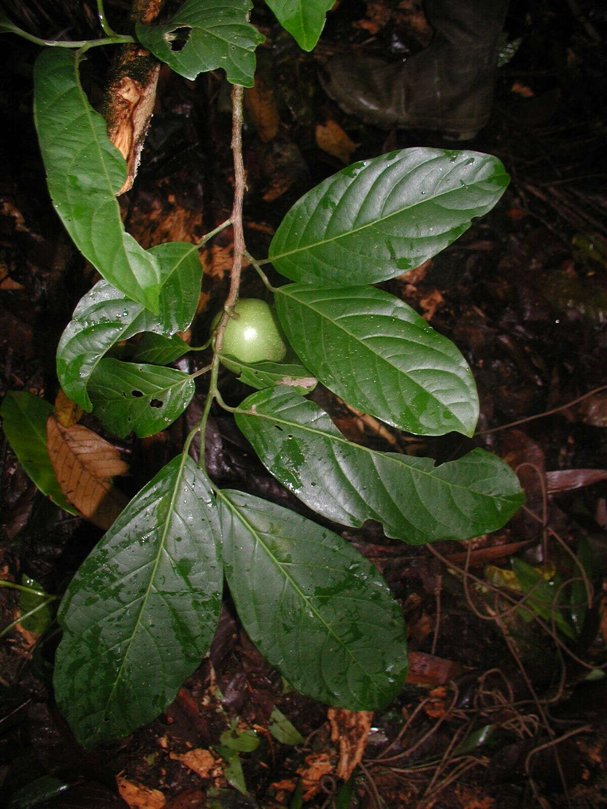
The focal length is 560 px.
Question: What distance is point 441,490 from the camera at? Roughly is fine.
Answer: 31 centimetres

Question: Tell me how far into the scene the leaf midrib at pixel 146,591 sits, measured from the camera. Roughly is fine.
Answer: 30 centimetres

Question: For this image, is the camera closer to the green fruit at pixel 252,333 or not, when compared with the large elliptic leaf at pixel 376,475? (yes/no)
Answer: No

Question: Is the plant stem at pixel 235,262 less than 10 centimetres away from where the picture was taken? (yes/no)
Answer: No

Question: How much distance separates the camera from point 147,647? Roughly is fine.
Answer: 29 centimetres

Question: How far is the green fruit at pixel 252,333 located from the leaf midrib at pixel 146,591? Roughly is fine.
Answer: 17 centimetres

